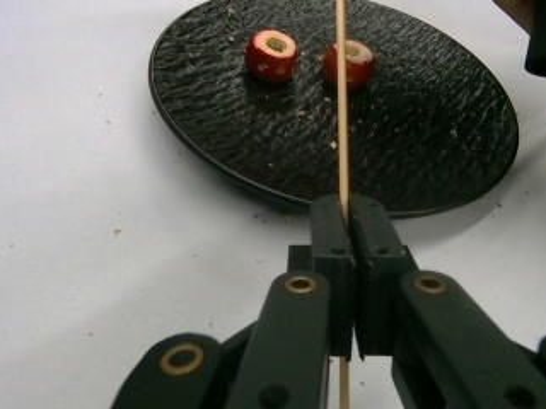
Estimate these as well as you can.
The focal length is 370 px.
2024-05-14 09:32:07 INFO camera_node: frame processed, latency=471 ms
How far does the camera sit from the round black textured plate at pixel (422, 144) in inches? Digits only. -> 7.7
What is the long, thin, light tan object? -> A wooden skewer or stick
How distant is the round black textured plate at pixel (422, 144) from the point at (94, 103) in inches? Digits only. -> 7.0
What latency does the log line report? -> 471 ms
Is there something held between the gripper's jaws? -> Yes, there is.
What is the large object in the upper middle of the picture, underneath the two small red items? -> A black plate
